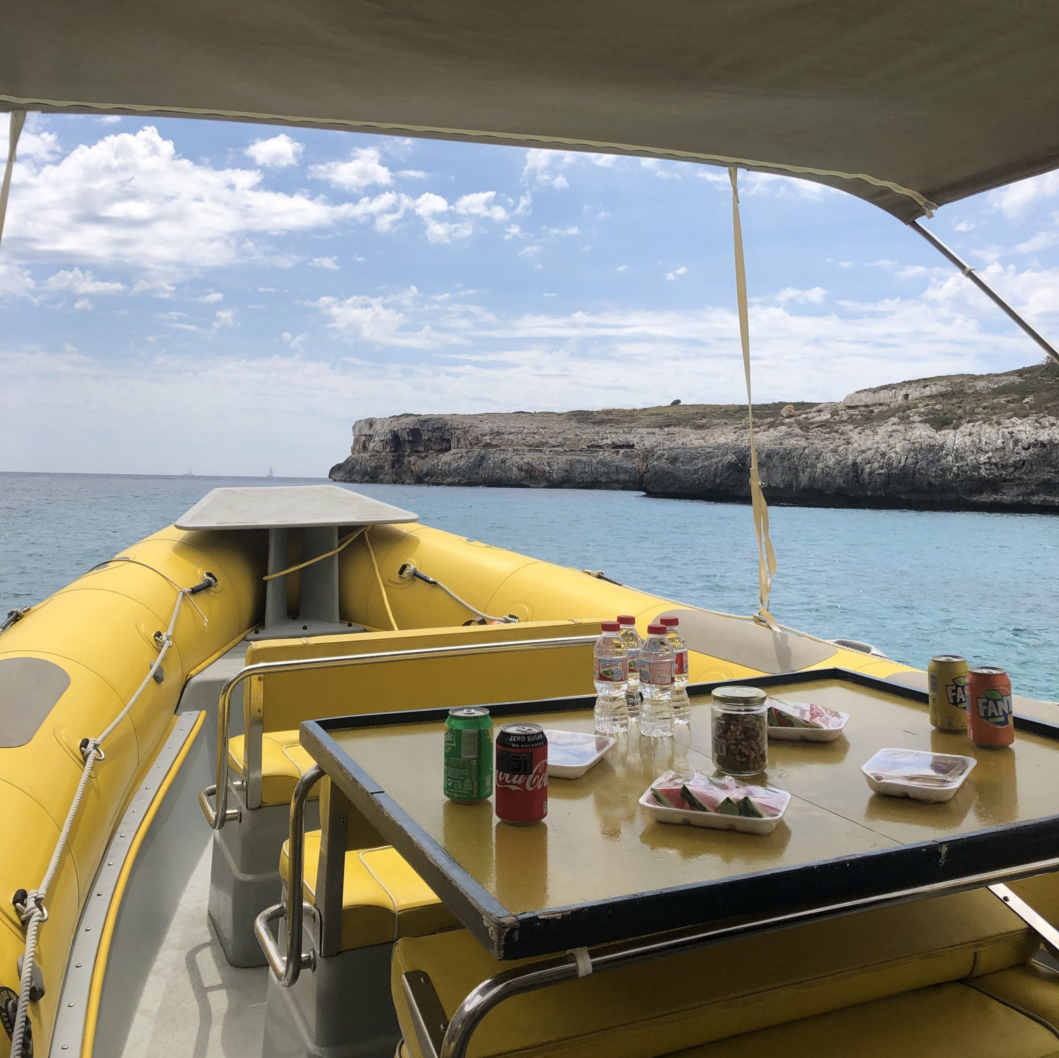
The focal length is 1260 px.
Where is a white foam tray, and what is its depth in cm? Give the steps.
Location: (714, 816)
Endpoints: (647, 812), (782, 821)
Size in pixels = √((782 − 647)² + (821 − 812)²) = 135 px
Real size ≈ 17.2 cm
Distance from the camera = focal length × real size ÷ size in pixels = 1260 × 17.2 ÷ 135 = 160.5 cm
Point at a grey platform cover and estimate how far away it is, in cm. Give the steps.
Location: (289, 508)
Endpoints: (177, 519), (416, 515)
Size in pixels = √((416 − 177)² + (519 − 515)²) = 239 px
Real size ≈ 90.4 cm
Distance from the camera = focal length × real size ÷ size in pixels = 1260 × 90.4 ÷ 239 = 476.6 cm
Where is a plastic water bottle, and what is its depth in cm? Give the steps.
Location: (611, 681)
Endpoints: (609, 621), (612, 734)
Size in pixels = √((612 − 609)² + (734 − 621)²) = 113 px
Real size ≈ 18.6 cm
Distance from the camera = focal length × real size ÷ size in pixels = 1260 × 18.6 ÷ 113 = 207.4 cm
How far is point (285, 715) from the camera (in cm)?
266.9
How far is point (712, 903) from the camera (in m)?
1.448
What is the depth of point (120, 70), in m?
2.012
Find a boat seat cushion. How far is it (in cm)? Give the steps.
Location: (375, 896)
Endpoints: (282, 852), (451, 928)
Size in pixels = √((451 − 282)² + (928 − 852)²) = 185 px
Real size ≈ 29.8 cm
Distance from the camera = focal length × real size ÷ size in pixels = 1260 × 29.8 ÷ 185 = 203.0 cm
